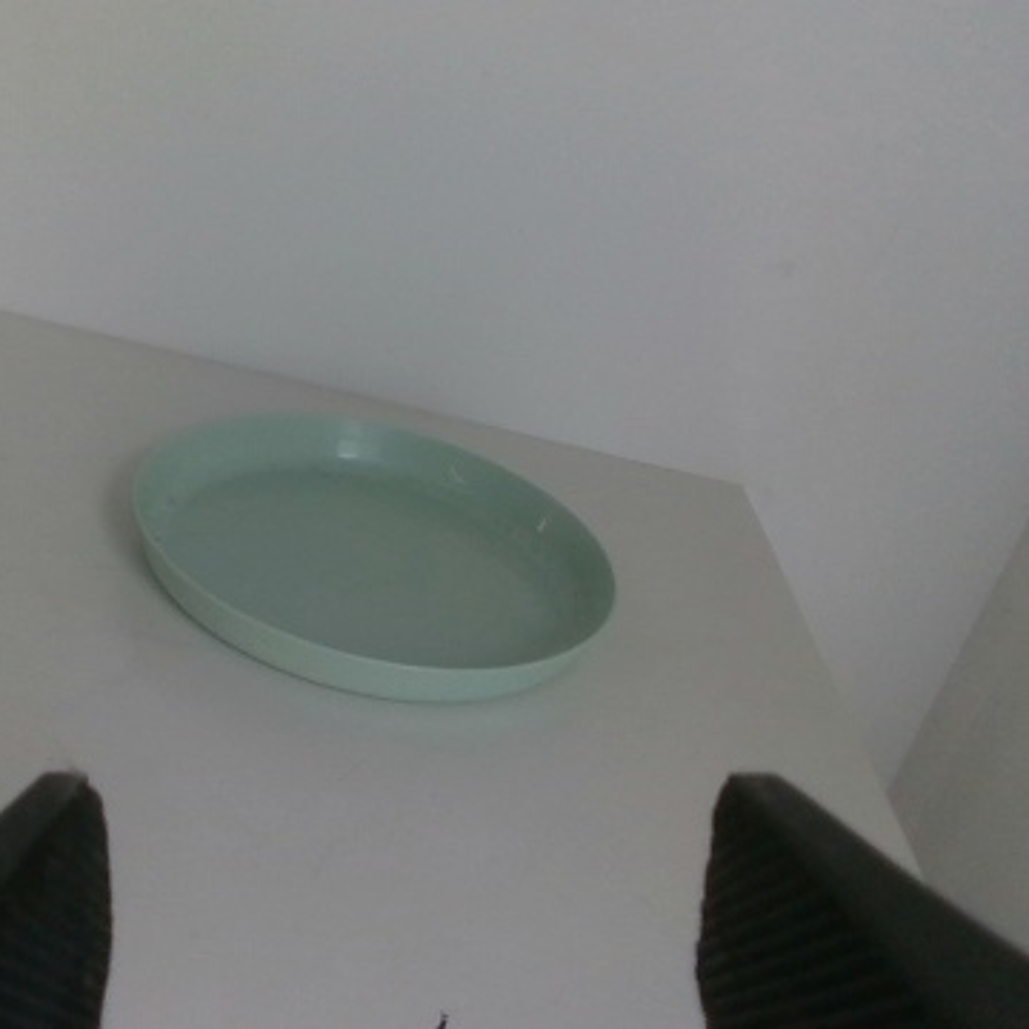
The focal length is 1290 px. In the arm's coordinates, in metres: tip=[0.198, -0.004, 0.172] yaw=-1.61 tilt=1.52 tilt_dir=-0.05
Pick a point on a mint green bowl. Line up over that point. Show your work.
Mint green bowl: pixel (353, 544)
Going straight down, the gripper lands: below the image
Offset right in the image ≈ 0.019 m
Offset up in the image ≈ 0.372 m
Image right, in the arm's axes = (cos(yaw), sin(yaw)) = (cos(-1.61), sin(-1.61)) = (-0.039, -0.999)
Image up, in the arm's axes = (-sin(yaw), cos(yaw)) = (0.999, -0.039)
Move = offset right × image right + offset up × image up = 0.019 × (-0.039, -0.999) + 0.372 × (0.999, -0.039) = (0.371, -0.033) m
Target = tip + move = (0.198, -0.004) + (0.371, -0.033) = (0.569, -0.037) m
Length of the move = √(0.371² + (-0.033)²) = 0.372 m
Lined up before the move (within 0.02 m)? 0.372 ≥ 0.02, so no
